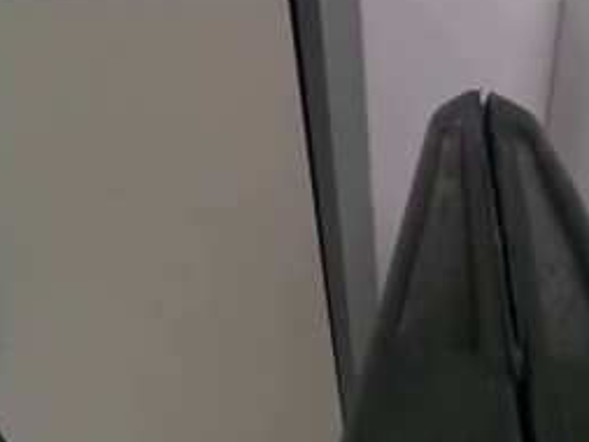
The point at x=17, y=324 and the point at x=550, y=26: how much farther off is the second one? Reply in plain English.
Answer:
Seen from the camera, the point at x=550, y=26 lies further off than the point at x=17, y=324 by about 12.2 cm.
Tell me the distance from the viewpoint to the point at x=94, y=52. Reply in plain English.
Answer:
The z-distance from the camera to the point at x=94, y=52 is 34.4 cm.
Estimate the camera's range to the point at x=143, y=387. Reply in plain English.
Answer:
In camera coordinates, the point at x=143, y=387 has a depth of 53.2 cm.
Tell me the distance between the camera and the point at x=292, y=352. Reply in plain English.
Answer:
The point at x=292, y=352 appears at a camera distance of 48.7 cm.
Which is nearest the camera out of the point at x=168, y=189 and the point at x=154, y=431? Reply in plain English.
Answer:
In the comparison between the point at x=168, y=189 and the point at x=154, y=431, the closer to the camera is the point at x=168, y=189.
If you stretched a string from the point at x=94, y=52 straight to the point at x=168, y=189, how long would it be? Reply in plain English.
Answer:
The 3D distance between the point at x=94, y=52 and the point at x=168, y=189 comes to 8.1 cm.
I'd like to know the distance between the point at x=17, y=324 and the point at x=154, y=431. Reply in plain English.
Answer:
The point at x=17, y=324 and the point at x=154, y=431 sit about 13.3 cm from each other.
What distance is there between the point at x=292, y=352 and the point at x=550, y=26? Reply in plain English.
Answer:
In the real scene, the point at x=292, y=352 and the point at x=550, y=26 are separated by 34.6 cm, point to point.
